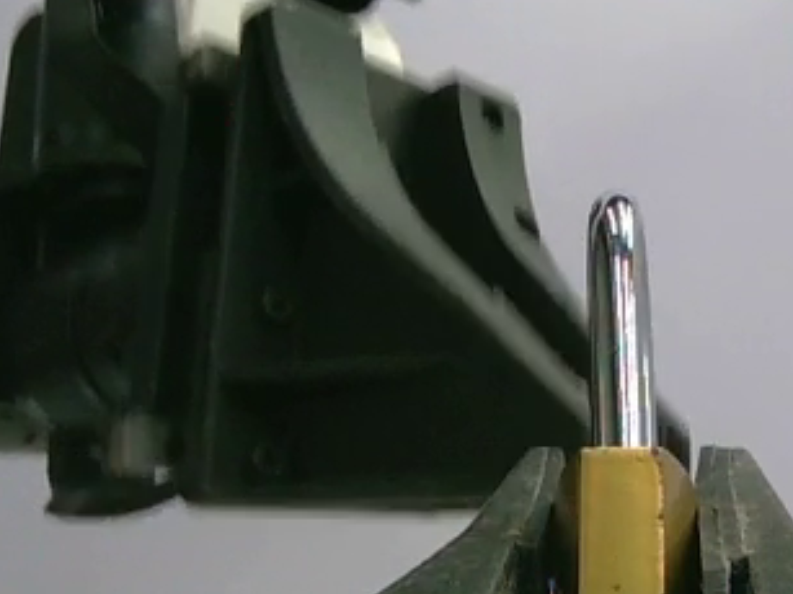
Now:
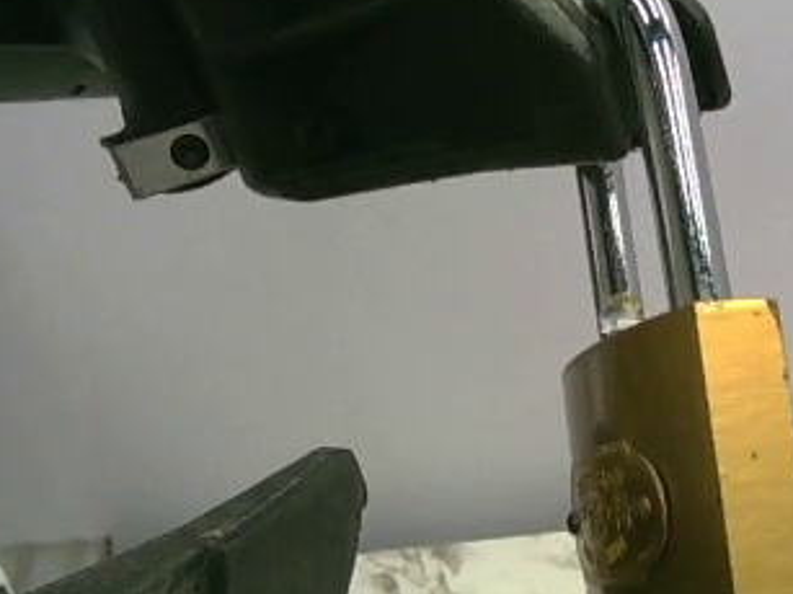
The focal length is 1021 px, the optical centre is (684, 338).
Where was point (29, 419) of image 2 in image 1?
out of view
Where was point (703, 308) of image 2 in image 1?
moved
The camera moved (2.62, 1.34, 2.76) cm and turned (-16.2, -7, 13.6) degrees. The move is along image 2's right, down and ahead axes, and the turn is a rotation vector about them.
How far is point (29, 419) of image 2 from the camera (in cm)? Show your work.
In image 1: out of view, so can't triangulate
Depth by eye ≈ 66.6 cm
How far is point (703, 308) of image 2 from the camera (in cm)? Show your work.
In image 1: it moved, so can't triangulate
Depth by eye ≈ 9.8 cm
